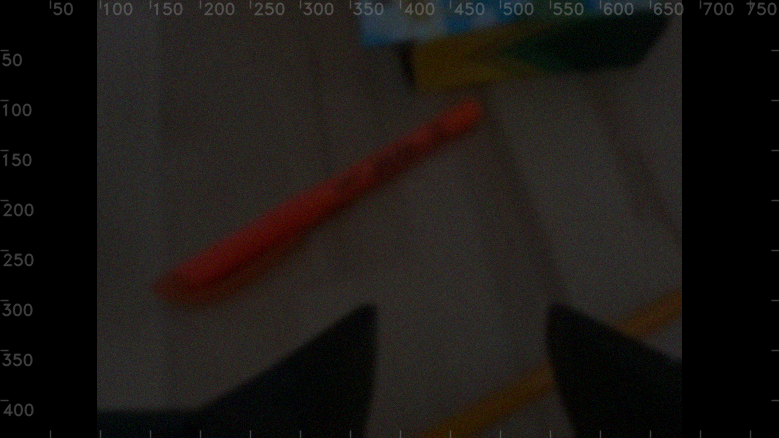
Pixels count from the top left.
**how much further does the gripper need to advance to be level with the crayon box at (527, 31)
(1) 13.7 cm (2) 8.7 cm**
(2) 8.7 cm

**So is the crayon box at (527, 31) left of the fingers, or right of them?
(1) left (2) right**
(2) right

